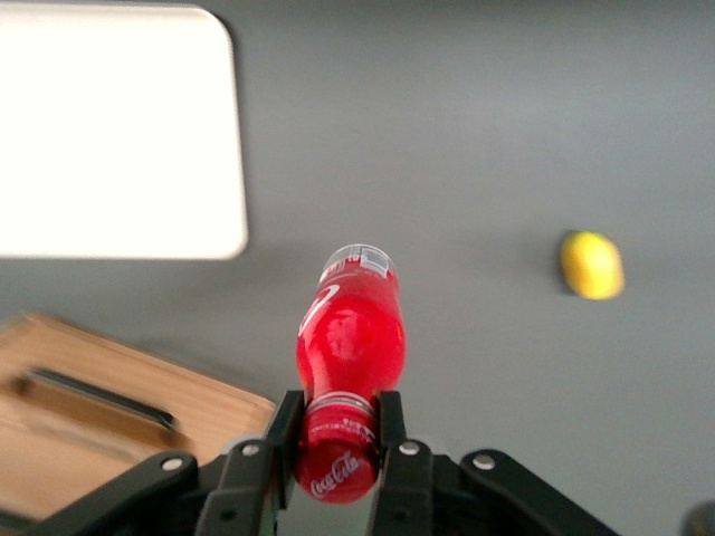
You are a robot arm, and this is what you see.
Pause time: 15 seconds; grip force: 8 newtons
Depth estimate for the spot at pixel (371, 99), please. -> 46.9 cm
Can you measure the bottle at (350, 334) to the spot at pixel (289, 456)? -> 5.8 cm
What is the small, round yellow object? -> It looks like a lemon.
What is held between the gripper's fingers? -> It is a Coca-Cola bottle.
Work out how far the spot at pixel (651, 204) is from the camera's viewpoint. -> 51.8 cm
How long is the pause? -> 15 seconds
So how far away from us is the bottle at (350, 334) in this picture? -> 17.3 cm
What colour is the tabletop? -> The tabletop is grey.
